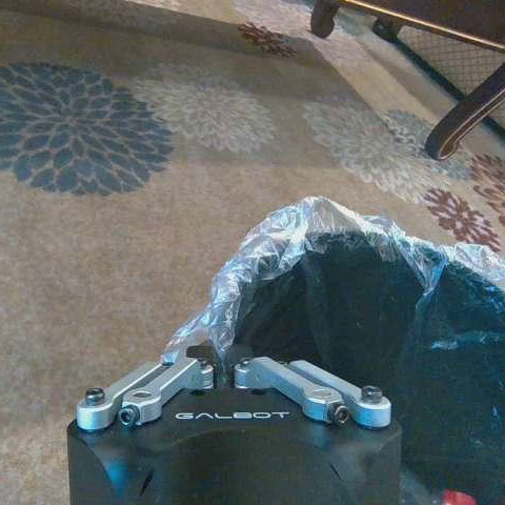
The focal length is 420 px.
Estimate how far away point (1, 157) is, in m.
0.632
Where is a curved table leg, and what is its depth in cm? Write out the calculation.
Location: (444, 139)
Opposite edges: (464, 98), (484, 117)
Size in pixels = sqrt((484 - 464)^2 + (117 - 98)^2) = 28 px
Actual size: about 7.3 cm
Depth = focal length * actual size / size in pixels = 420 * 7.3 / 28 = 109.5 cm
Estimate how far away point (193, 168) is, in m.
0.777
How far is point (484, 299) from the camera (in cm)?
26.9
